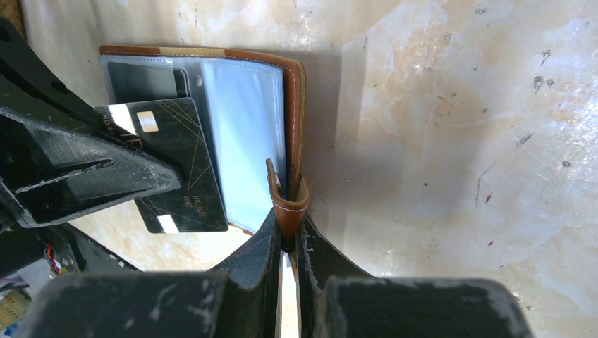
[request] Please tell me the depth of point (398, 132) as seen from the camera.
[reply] 11.6 cm
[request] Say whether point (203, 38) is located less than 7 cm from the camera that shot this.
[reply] nope
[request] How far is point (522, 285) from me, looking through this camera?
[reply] 11.3 cm
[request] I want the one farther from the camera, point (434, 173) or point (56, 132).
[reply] point (56, 132)
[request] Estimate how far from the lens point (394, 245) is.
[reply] 13.6 cm
